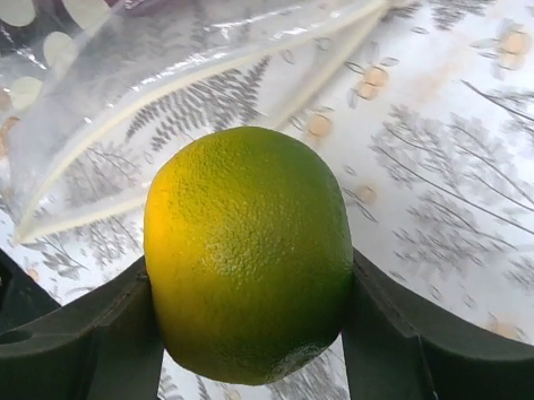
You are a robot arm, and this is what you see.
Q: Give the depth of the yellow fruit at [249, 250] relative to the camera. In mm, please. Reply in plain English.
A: The yellow fruit at [249, 250] appears at a camera distance of 106 mm.
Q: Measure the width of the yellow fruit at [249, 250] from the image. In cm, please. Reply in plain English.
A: For the yellow fruit at [249, 250], the width is 5.4 cm.
